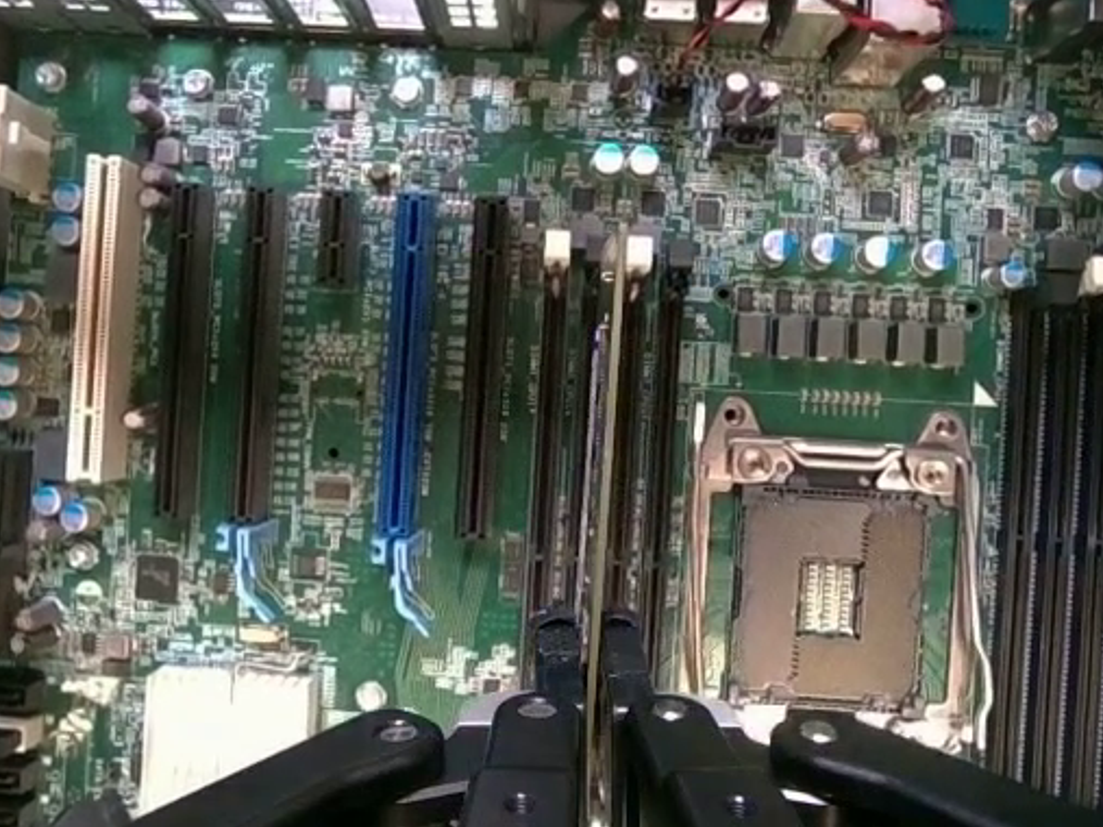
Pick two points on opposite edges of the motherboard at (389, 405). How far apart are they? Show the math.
Physical size ≈ 28.5 cm
Edge pixels: (3, 428), (1054, 368)
Apparent size = √((1054 - 3)² + (428 - 368)²) = 1053 px
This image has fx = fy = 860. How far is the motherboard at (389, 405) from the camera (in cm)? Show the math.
Distance = focal length × physical size / apparent size = 860 × 28.5 / 1053 = 23.3 cm
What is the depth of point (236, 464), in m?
0.225
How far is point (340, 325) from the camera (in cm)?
23.3
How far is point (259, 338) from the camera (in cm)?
22.7
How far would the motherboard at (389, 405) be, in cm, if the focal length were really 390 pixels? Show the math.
Distance = focal length × physical size / apparent size = 390 × 28.5 / 1053 = 10.6 cm
